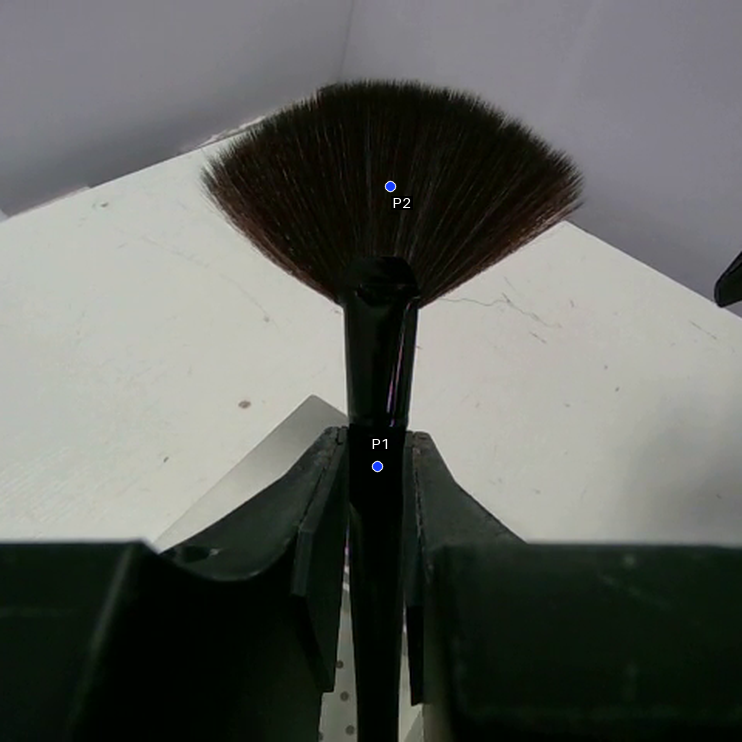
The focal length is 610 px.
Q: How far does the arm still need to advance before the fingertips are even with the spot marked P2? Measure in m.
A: around 0.032 m
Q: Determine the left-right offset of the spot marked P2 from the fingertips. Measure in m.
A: right: 0.003 m
